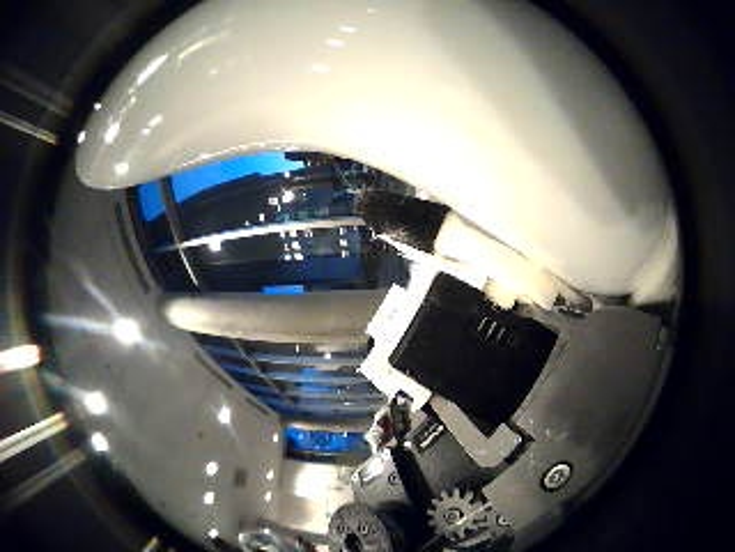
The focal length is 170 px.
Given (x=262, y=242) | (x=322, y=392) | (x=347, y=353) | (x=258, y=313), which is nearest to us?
(x=258, y=313)

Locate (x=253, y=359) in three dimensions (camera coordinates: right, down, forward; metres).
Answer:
(-2.415, 1.883, 3.061)

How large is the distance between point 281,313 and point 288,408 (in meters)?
5.12

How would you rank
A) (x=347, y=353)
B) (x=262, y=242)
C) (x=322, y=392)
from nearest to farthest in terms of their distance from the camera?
1. (x=262, y=242)
2. (x=347, y=353)
3. (x=322, y=392)

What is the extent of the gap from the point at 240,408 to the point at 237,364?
1285mm

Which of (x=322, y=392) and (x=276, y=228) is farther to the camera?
(x=322, y=392)

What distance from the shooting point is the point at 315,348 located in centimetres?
332.1

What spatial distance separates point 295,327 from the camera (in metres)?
1.67

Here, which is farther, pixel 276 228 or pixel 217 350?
pixel 217 350

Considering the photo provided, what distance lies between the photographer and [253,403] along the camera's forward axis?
3.60m

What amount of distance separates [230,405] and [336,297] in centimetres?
437.6

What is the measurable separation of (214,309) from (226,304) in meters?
0.20

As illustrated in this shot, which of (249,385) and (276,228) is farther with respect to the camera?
(249,385)

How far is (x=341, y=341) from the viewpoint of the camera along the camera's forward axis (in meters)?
1.74

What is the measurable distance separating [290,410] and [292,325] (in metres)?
5.19

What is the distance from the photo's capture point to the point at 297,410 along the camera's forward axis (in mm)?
4512

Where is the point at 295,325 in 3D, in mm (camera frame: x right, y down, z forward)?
(-732, 548, 1666)

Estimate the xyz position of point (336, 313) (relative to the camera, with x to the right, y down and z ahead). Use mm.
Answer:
(-295, 412, 1670)

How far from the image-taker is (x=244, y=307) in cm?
169.6

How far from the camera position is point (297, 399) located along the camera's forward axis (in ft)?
14.52

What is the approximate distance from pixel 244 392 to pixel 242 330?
3.56m

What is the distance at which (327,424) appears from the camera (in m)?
4.45

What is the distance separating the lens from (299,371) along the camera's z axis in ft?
11.80
